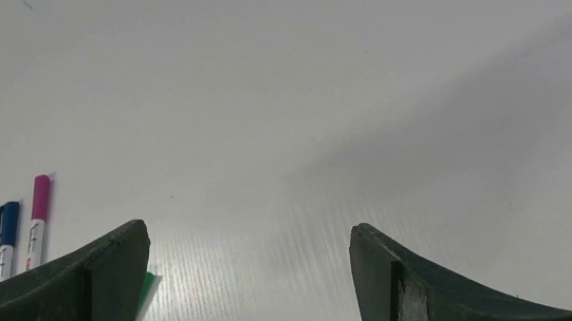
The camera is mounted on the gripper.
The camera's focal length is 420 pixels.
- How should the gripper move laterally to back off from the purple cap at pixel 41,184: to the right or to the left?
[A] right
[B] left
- A
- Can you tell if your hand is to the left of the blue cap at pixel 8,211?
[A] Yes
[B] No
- B
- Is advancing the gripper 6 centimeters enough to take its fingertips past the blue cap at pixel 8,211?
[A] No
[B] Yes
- A
